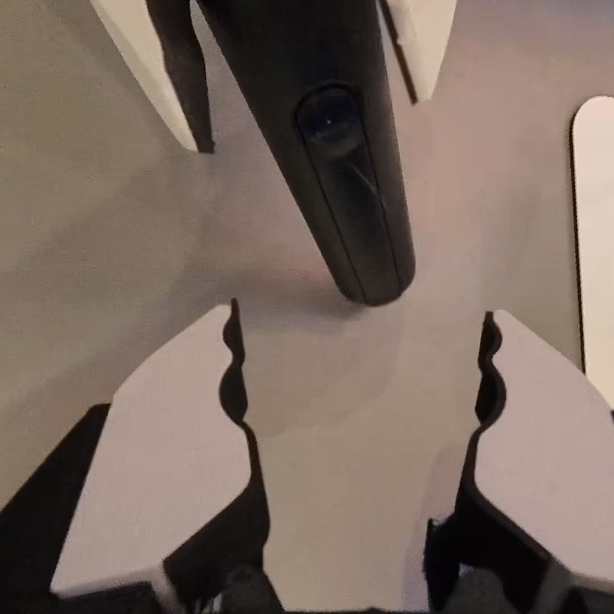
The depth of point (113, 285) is 0.245 meters.
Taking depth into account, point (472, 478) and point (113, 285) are 0.219 meters apart.
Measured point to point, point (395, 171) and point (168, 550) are 0.141 meters apart.
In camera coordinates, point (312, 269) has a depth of 0.261 meters.
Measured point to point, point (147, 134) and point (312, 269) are 0.111 meters apart.
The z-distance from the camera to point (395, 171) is 0.164 meters.
